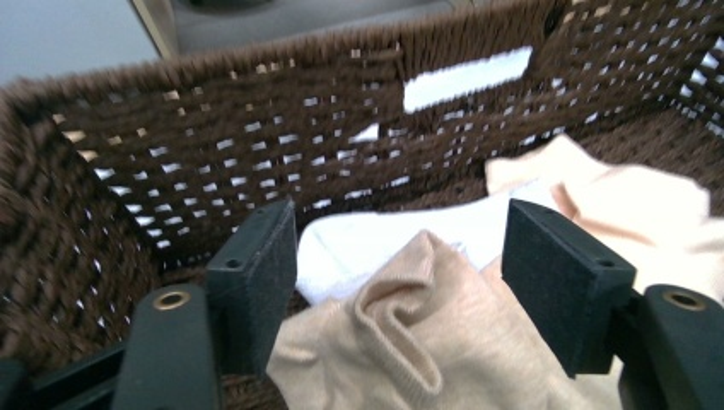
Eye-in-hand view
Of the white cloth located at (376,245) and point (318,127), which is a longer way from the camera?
white cloth located at (376,245)
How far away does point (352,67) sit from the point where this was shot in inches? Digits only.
6.3
